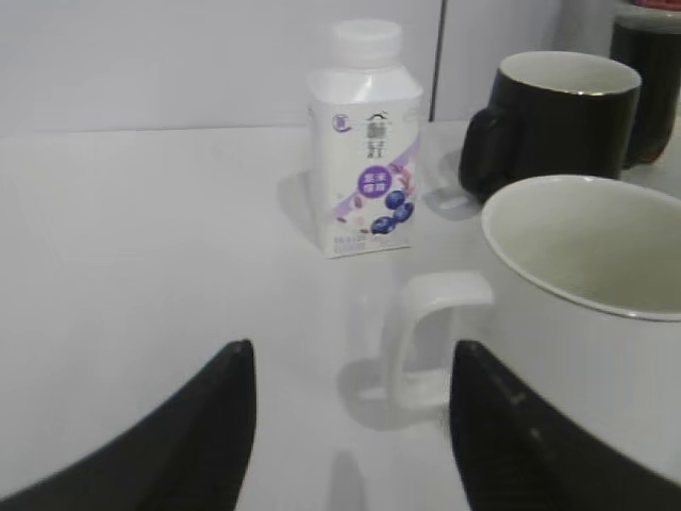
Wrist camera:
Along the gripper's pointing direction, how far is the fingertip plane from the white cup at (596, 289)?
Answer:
9.1 centimetres
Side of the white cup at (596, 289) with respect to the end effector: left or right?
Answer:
right
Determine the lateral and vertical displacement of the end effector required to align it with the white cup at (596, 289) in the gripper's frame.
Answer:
10.0 centimetres right / 2.3 centimetres down
